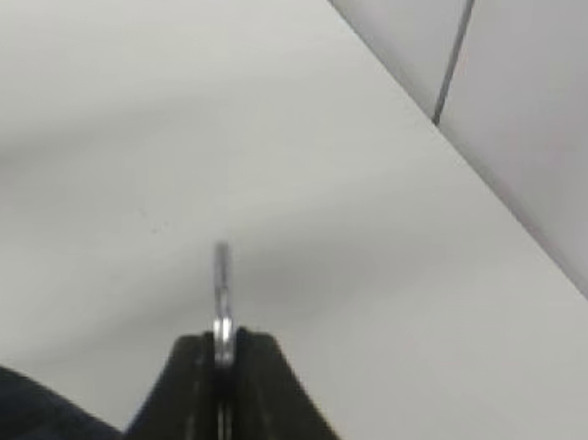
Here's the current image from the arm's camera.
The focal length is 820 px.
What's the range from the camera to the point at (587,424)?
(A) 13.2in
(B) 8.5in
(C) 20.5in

(A) 13.2in

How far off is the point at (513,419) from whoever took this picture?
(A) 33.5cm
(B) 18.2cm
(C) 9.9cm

(A) 33.5cm

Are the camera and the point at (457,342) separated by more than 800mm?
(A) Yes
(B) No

(B) No

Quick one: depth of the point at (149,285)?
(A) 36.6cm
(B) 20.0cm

(A) 36.6cm

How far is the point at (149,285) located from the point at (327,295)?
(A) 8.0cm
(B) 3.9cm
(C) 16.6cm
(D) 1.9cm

(A) 8.0cm

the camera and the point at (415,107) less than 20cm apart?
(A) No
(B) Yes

(A) No

